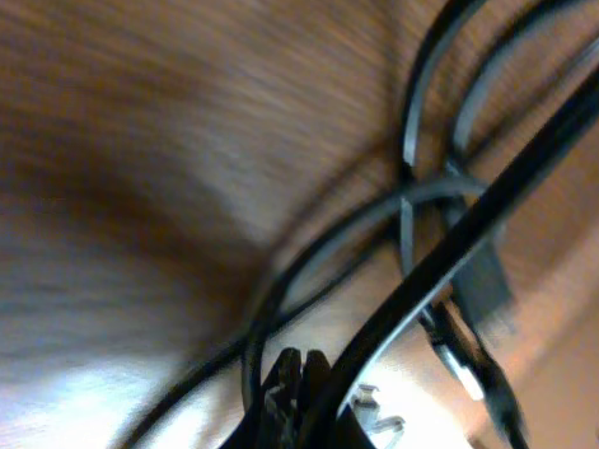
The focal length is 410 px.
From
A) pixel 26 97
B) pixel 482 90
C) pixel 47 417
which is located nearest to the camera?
pixel 26 97

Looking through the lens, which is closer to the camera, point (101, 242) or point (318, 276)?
point (101, 242)

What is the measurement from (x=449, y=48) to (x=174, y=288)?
6.5 cm

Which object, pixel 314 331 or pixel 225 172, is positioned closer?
pixel 225 172

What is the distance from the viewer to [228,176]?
62 millimetres

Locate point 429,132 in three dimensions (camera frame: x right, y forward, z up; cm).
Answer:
(2.8, 8.8, 2.0)

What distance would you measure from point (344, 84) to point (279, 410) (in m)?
0.053

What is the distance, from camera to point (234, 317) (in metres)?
0.083

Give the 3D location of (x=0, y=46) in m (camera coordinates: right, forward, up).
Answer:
(-0.027, 0.038, 0.016)

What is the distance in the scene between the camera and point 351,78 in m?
0.065

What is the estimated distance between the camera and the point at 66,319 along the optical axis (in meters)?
0.059

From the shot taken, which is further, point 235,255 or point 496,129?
point 496,129

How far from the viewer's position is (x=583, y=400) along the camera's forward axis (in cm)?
75.0

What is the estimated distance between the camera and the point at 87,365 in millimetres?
67

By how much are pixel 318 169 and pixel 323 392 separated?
0.126 ft

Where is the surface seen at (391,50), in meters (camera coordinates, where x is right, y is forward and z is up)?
(0.015, 0.066, 0.028)

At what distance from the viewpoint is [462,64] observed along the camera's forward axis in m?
0.081

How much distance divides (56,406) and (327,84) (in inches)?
2.65

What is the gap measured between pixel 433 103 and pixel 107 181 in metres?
0.062

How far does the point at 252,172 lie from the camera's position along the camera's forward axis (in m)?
0.064

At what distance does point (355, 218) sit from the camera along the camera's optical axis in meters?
0.087

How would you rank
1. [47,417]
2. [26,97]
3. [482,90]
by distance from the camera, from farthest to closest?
[482,90] > [47,417] > [26,97]

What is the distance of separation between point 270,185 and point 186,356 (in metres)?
0.038
